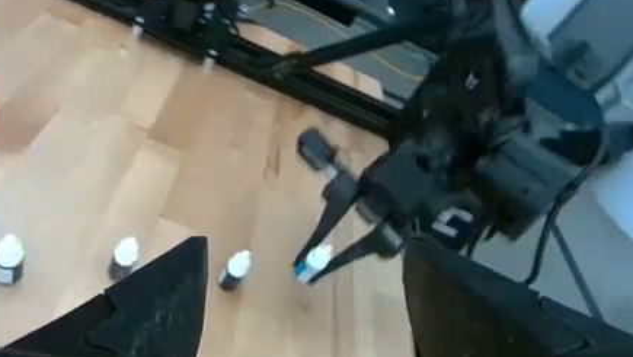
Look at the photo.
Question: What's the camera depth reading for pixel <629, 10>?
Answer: 117 inches

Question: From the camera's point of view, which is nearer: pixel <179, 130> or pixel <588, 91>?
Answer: pixel <179, 130>

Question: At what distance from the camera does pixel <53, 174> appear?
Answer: 16 inches

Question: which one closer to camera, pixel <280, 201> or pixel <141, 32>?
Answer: pixel <280, 201>

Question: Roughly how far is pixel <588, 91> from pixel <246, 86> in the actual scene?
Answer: 125 inches

